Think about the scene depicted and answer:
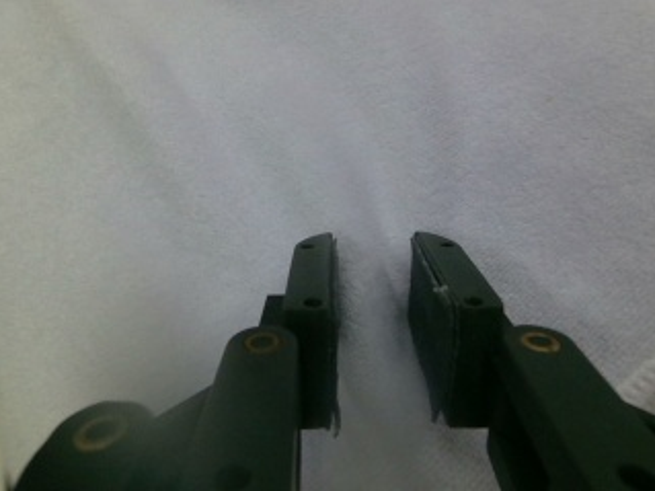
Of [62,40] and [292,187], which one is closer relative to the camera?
[292,187]

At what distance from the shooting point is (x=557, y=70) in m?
0.14

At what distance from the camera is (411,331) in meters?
0.11

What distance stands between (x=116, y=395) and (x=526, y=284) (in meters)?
0.12

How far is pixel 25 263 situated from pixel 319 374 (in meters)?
0.14

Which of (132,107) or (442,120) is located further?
(132,107)

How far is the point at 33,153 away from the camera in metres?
0.17

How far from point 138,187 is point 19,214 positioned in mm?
48

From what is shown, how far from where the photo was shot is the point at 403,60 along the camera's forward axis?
15.7 cm

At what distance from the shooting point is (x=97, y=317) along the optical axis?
143mm

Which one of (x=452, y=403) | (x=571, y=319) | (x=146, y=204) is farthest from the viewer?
(x=146, y=204)

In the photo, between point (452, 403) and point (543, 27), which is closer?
point (452, 403)

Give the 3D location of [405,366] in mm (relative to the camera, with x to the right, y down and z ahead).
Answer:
(19, 29, 106)

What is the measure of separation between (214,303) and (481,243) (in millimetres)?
78

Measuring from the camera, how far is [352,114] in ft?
0.50

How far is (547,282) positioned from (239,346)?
0.08 m

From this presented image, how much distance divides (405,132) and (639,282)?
7.7 cm

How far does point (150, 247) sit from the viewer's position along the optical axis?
14.9 cm

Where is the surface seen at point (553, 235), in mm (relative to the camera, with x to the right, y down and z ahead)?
(60, -3, 118)

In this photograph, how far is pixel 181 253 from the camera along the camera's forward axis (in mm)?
143

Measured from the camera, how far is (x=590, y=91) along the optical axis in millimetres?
137

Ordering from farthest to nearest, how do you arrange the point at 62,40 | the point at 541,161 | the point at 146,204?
the point at 62,40 → the point at 146,204 → the point at 541,161

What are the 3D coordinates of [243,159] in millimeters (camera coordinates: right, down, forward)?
(-29, -30, 156)
